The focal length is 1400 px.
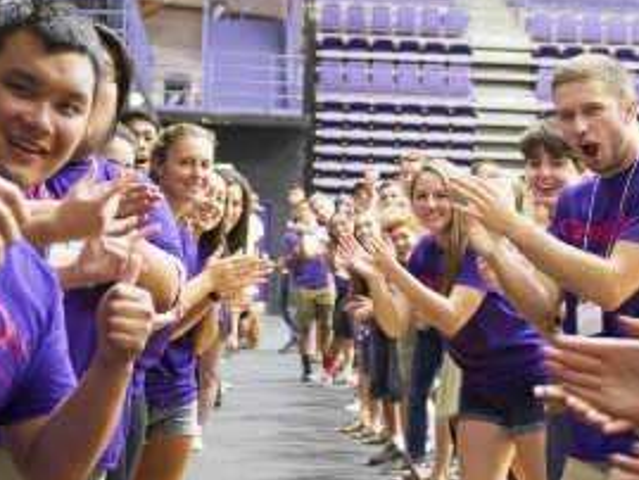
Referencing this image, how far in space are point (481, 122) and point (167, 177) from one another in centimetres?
1511

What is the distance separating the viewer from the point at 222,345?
36.6ft

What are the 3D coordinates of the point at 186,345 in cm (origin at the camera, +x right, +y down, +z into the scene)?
(-43, 34, 450)

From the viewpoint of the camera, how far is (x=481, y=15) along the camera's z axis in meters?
20.9

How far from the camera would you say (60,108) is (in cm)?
226

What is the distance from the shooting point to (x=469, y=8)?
2092cm

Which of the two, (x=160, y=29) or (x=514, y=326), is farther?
(x=160, y=29)

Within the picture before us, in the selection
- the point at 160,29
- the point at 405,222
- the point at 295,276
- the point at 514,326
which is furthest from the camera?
the point at 160,29

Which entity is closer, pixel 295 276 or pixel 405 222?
pixel 405 222

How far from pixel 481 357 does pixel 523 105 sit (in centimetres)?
1535

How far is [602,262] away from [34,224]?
4.34ft

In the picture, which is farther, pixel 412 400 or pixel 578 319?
pixel 412 400

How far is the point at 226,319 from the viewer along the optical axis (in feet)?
29.2

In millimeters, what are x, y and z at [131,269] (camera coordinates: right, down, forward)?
(-299, 48, 2238)

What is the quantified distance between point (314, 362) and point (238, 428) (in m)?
5.66

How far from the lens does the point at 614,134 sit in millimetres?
3200

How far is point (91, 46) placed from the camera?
91.0 inches

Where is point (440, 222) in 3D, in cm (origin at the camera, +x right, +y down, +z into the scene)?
(46, -7, 529)

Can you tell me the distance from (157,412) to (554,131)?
152 cm

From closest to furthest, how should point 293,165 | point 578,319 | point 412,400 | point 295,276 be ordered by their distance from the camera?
point 578,319, point 412,400, point 295,276, point 293,165

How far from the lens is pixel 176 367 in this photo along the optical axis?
175 inches

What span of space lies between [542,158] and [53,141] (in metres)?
2.47

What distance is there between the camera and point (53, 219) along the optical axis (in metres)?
1.96
